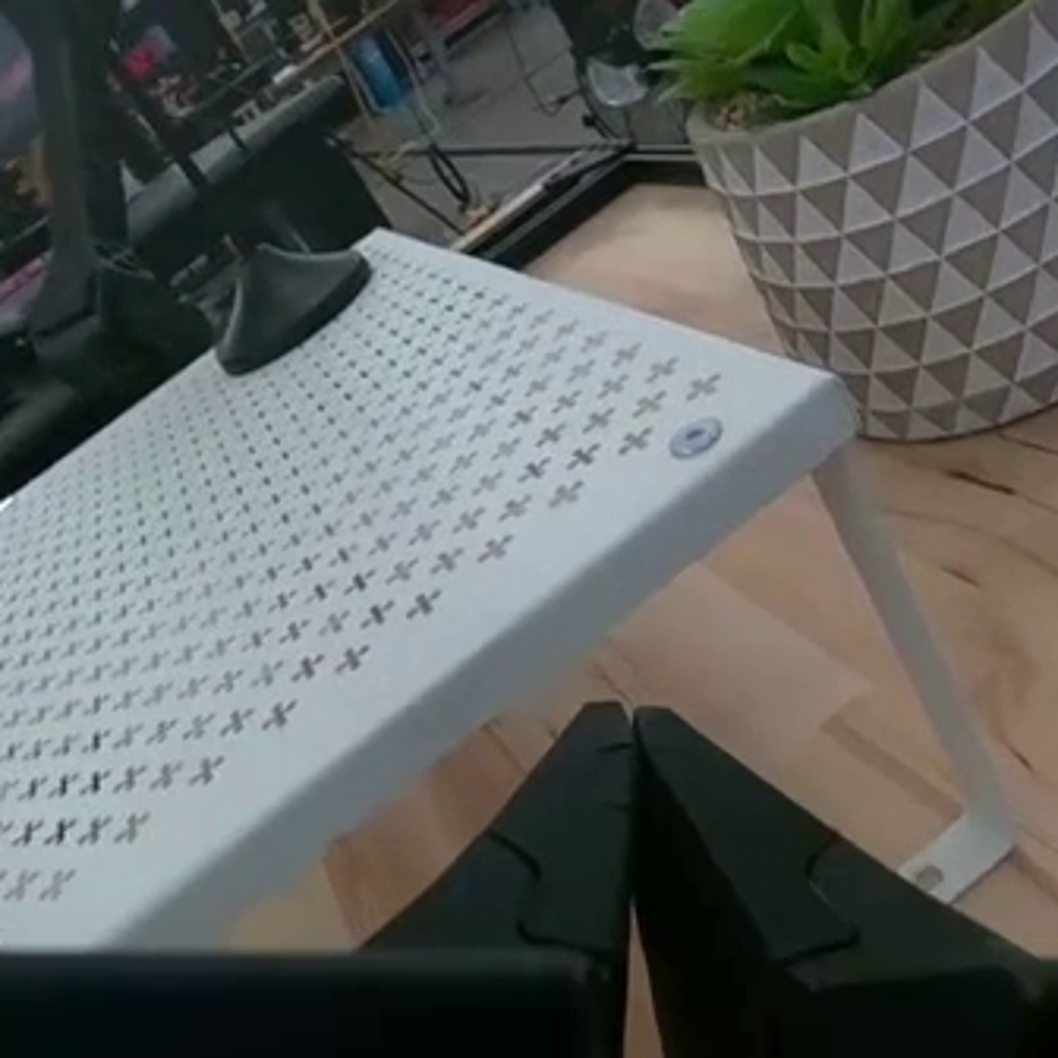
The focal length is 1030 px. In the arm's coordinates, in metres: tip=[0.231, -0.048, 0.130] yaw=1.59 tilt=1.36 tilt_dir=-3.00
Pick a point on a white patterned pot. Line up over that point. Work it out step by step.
White patterned pot: at (943, 203)
Where the gripper would land: below the image
Offset right in the image ≈ 0.096 m
Offset up in the image ≈ 0.236 m
Image right, in the arm's axes = (cos(yaw), sin(yaw)) = (cos(1.59), sin(1.59)) = (-0.019, 1.000)
Image up, in the arm's axes = (-sin(yaw), cos(yaw)) = (-1.000, -0.019)
Move = offset right × image right + offset up × image up = 0.096 × (-0.019, 1.000) + 0.236 × (-1.000, -0.019) = (-0.238, 0.092) m
Target = tip + move = (0.231, -0.048) + (-0.238, 0.092) = (-0.007, 0.044) m
Length of the move = √((-0.238)² + 0.092²) = 0.255 m
Lined up to begin with (within 0.02 m)? 0.255 ≥ 0.02, so no
